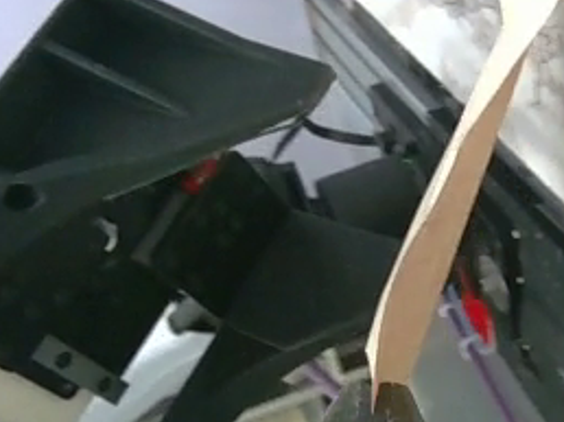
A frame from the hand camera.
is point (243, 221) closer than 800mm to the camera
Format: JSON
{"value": true}

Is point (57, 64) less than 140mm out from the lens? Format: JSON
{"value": false}

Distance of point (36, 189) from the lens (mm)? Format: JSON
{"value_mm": 223}

